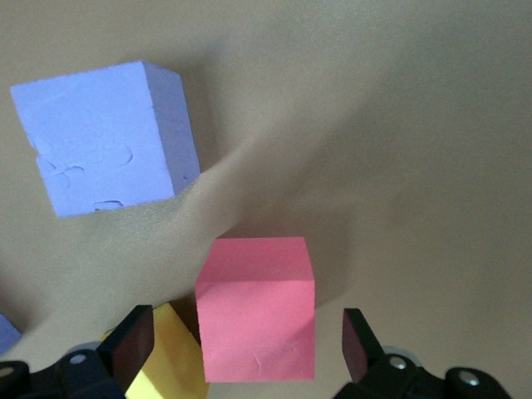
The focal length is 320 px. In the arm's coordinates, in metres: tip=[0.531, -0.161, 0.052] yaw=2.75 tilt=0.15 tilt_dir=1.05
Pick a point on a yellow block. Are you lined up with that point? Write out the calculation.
Yellow block: at (172, 374)
Where the gripper would land: (248, 323)
Error right in the image ~ -0.049 m
Error up in the image ~ -0.048 m
Image right, in the arm's axes = (cos(yaw), sin(yaw)) = (cos(2.75), sin(2.75)) = (-0.924, 0.382)
Image up, in the arm's axes = (-sin(yaw), cos(yaw)) = (-0.382, -0.924)
Move = error right * image right + error up * image up = -0.049 * (-0.924, 0.382) + (-0.048) * (-0.382, -0.924) = (0.064, 0.026) m
Goal = tip + move = (0.531, -0.161) + (0.064, 0.026) = (0.595, -0.135) m
Length of the move = sqrt(0.064**2 + 0.026**2) = 0.069 m
Lined up (within 0.02 m)? 0.069 >= 0.02, so no
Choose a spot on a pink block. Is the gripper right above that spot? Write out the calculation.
Pink block: at (255, 282)
Where the gripper would land: (248, 323)
Error right in the image ~ 0.004 m
Error up in the image ~ 0.023 m
Image right, in the arm's axes = (cos(yaw), sin(yaw)) = (cos(2.75), sin(2.75)) = (-0.924, 0.382)
Image up, in the arm's axes = (-sin(yaw), cos(yaw)) = (-0.382, -0.924)
Move = error right * image right + error up * image up = 0.004 * (-0.924, 0.382) + 0.023 * (-0.382, -0.924) = (-0.012, -0.020) m
Goal = tip + move = (0.531, -0.161) + (-0.012, -0.020) = (0.519, -0.181) m
Length of the move = sqrt((-0.012)**2 + (-0.020)**2) = 0.023 m
Lined up (within 0.02 m)? 0.023 >= 0.02, so no
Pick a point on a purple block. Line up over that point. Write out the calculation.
Purple block: at (108, 129)
Where the gripper would land: (248, 323)
Error right in the image ~ -0.058 m
Error up in the image ~ 0.098 m
Image right, in the arm's axes = (cos(yaw), sin(yaw)) = (cos(2.75), sin(2.75)) = (-0.924, 0.382)
Image up, in the arm's axes = (-sin(yaw), cos(yaw)) = (-0.382, -0.924)
Move = error right * image right + error up * image up = -0.058 * (-0.924, 0.382) + 0.098 * (-0.382, -0.924) = (0.016, -0.113) m
Goal = tip + move = (0.531, -0.161) + (0.016, -0.113) = (0.547, -0.274) m
Length of the move = sqrt(0.016**2 + (-0.113)**2) = 0.114 m
Lined up before the move (within 0.02 m)? 0.114 >= 0.02, so no
